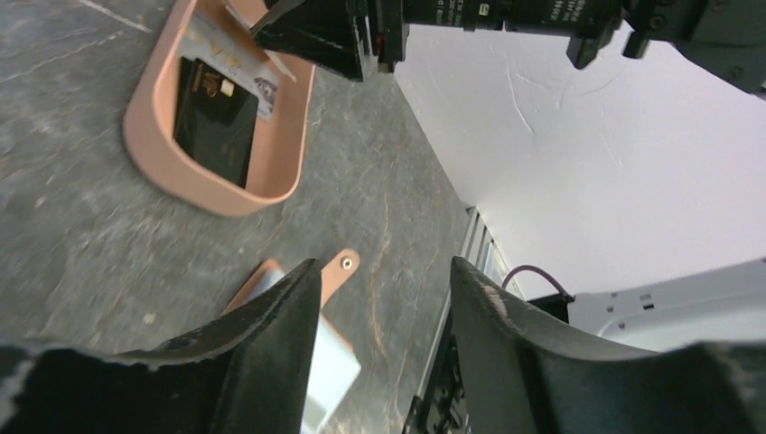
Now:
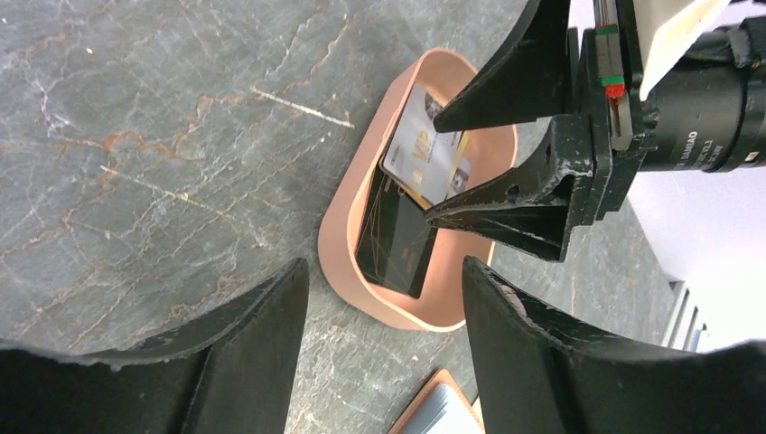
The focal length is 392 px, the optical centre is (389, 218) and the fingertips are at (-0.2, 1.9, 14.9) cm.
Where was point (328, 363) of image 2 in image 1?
[144, 252]
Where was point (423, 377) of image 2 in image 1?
[251, 268]
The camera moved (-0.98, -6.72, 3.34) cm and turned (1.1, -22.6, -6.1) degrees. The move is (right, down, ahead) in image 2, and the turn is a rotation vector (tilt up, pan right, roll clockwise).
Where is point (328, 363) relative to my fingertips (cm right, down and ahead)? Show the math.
Same point in image 1: (144, 252)
Lens distortion: small
Corrected for the turn = (144, 252) rotated by (-1.1, 22.6, 6.1) degrees = (322, 239)
Disparity in y = 239 - 363 = -124 px
Pixels from centre = 239 - 218 = 21 px
Depth = (focal length * move down - pixels from centre * move ahead) / disparity = (392 * (-6.72) - 21 * 3.34) / (-124) = (-2634.24 - 70.14) / (-124) = -2704.38 / (-124) = 21.8 cm
Right of the camera = (x - centre x) * depth / focal length = (328 - 389) * 21.8 / 392 = -3.4 cm
Down from the camera = (y - centre y) * depth / focal length = (363 - 218) * 21.8 / 392 = 8.1 cm
Offset = (right, down, depth) - fingertips = (-3.4, 8.1, 21.8) - (-0.2, 1.9, 14.9) = (-3.2, 6.2, 6.9) cm
Is that point where the fingertips would close? no
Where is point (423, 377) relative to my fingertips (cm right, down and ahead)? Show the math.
Same point in image 1: (251, 268)
Lens distortion: small
Corrected for the turn = (251, 268) rotated by (-1.1, 22.6, 6.1) degrees = (406, 267)
Disparity in y = 267 - 377 = -110 px
Pixels from centre = 267 - 218 = 49 px
Depth = (focal length * move down - pixels from centre * move ahead) / disparity = (392 * (-6.72) - 49 * 3.34) / (-110) = (-2634.24 - 163.66) / (-110) = -2797.9 / (-110) = 25.4 cm
Right of the camera = (x - centre x) * depth / focal length = (423 - 389) * 25.4 / 392 = 2.2 cm
Down from the camera = (y - centre y) * depth / focal length = (377 - 218) * 25.4 / 392 = 10.3 cm
Offset = (right, down, depth) - fingertips = (2.2, 10.3, 25.4) - (-0.2, 1.9, 14.9) = (2.4, 8.4, 10.5) cm
Is that point where the fingertips would close? no
